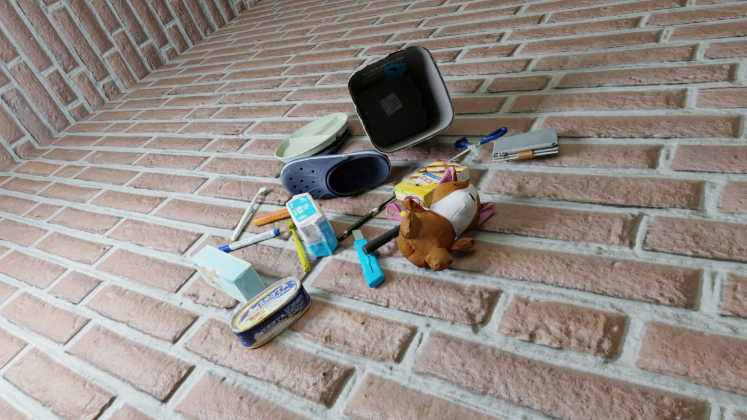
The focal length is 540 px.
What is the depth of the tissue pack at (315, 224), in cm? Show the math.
Edge pixels: (297, 194), (328, 255)
Actual size across the view ≈ 14.1 cm
Size in the image = √((328 − 297)² + (255 − 194)²) = 68 px
Distance = focal length × actual size / size in the image = 540 × 14.1 / 68 = 112.0 cm
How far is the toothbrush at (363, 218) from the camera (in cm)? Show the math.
Edge pixels: (337, 240), (395, 195)
Actual size across the view ≈ 15.5 cm
Size in the image = √((395 − 337)² + (240 − 195)²) = 73 px
Distance = focal length × actual size / size in the image = 540 × 15.5 / 73 = 114.7 cm
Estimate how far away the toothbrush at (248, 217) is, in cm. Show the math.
Edge pixels: (264, 186), (231, 241)
Actual size across the view ≈ 15.7 cm
Size in the image = √((264 − 231)² + (241 − 186)²) = 64 px
Distance = focal length × actual size / size in the image = 540 × 15.7 / 64 = 132.5 cm
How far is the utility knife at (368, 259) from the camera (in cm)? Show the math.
Edge pixels: (357, 229), (377, 286)
Actual size across the view ≈ 11.6 cm
Size in the image = √((377 − 357)² + (286 − 229)²) = 60 px
Distance = focal length × actual size / size in the image = 540 × 11.6 / 60 = 104.4 cm
